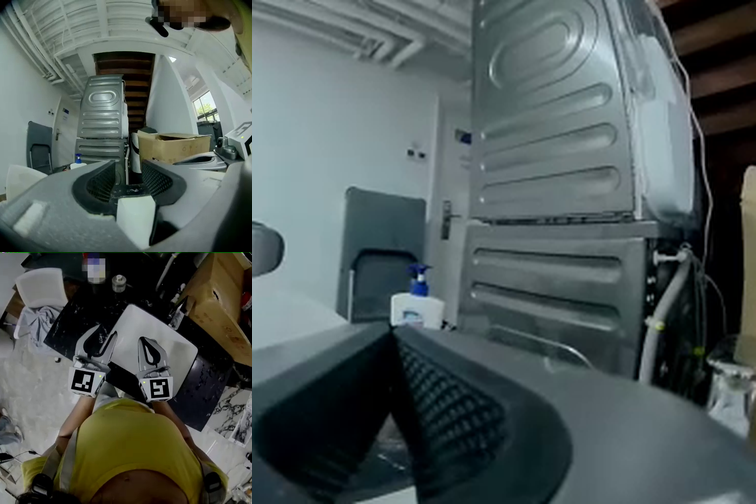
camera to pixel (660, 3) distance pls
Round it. 122 cm.
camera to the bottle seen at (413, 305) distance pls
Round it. 52 cm.
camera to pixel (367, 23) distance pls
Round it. 157 cm.
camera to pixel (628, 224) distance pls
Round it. 63 cm.
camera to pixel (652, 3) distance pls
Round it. 89 cm.
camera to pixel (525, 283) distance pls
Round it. 78 cm.
